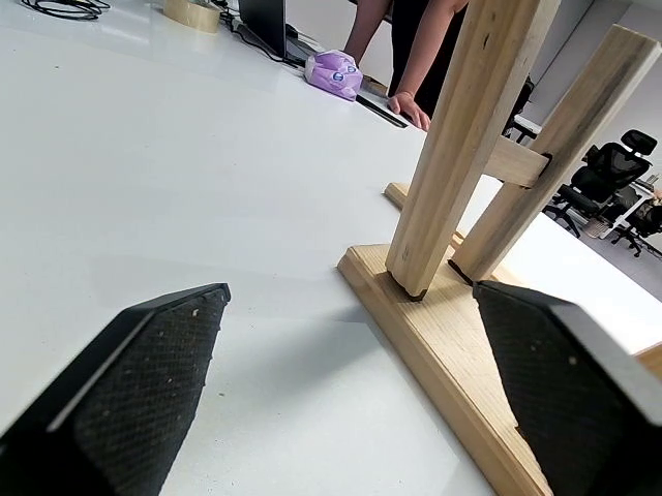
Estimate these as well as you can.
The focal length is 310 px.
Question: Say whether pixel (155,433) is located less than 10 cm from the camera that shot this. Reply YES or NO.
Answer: YES

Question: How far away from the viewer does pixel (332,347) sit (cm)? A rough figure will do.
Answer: 21

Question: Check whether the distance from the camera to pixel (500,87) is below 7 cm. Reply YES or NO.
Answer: NO

